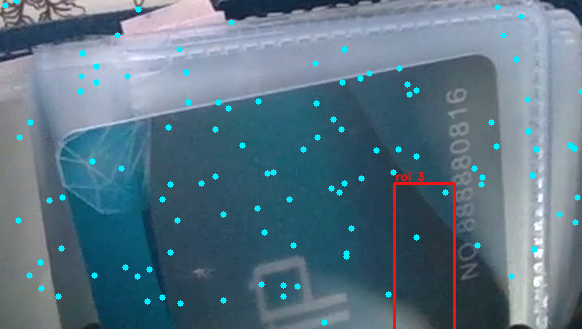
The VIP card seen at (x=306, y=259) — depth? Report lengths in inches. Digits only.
3.7
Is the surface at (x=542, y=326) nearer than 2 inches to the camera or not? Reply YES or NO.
NO
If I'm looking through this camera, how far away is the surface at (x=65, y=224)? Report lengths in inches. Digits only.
3.6
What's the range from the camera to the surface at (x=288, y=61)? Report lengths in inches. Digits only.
3.4
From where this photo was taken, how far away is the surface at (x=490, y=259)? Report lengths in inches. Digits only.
3.8
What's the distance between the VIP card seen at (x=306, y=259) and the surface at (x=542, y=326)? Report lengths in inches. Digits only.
1.5
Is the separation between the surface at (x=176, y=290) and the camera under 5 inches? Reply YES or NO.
YES
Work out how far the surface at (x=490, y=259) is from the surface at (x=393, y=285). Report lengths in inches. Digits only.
0.6
